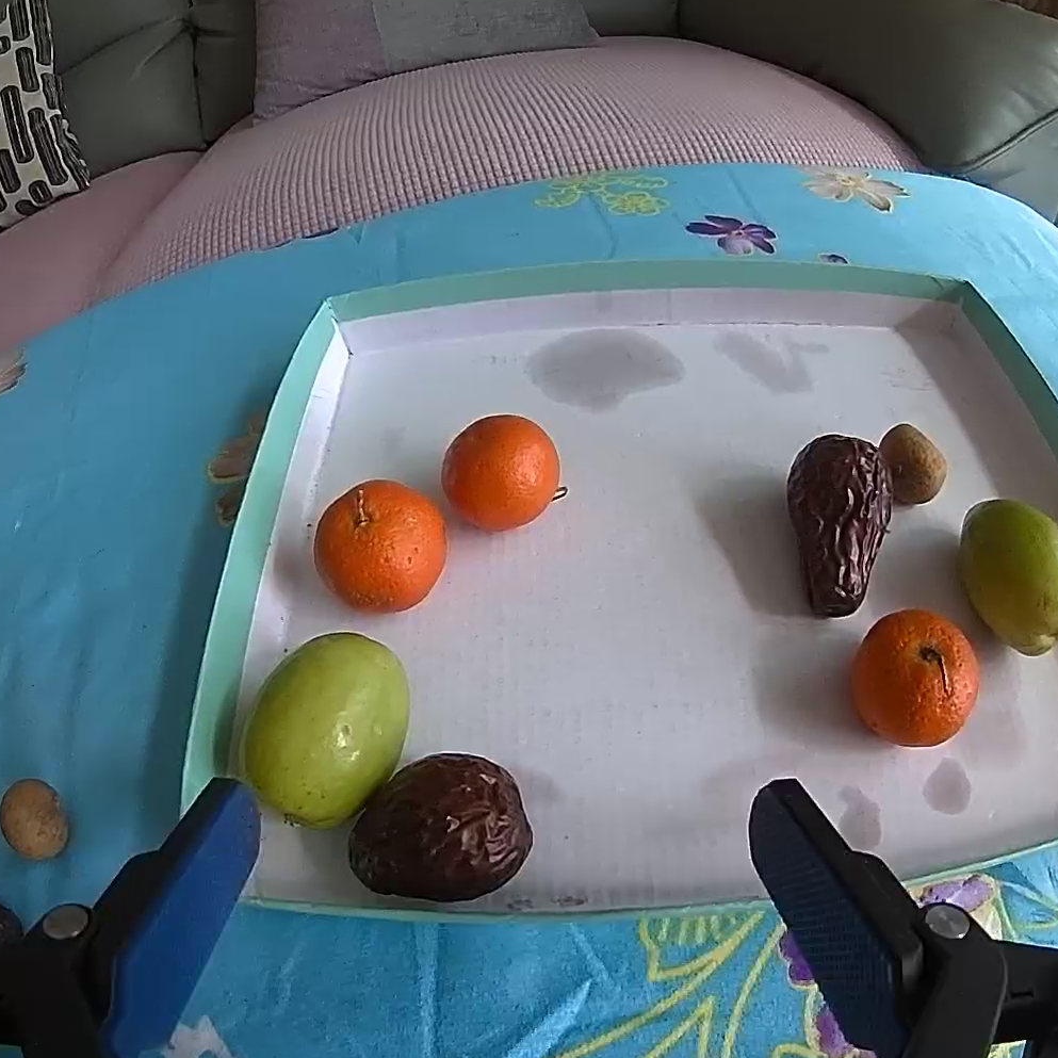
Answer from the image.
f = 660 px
will need to grip the green fruit at (328, 728), how wide is it
Round it.
Answer:
4 centimeters.
what is distance of the green fruit at (328, 728) to the camera
1: 59 centimeters
2: 29 centimeters
3: 14 centimeters
Answer:
3
How far are the green fruit at (328, 728) and the small tan fruit at (914, 458) from each other?
1: 19 centimeters
2: 12 centimeters
3: 30 centimeters
4: 8 centimeters
Answer:
1
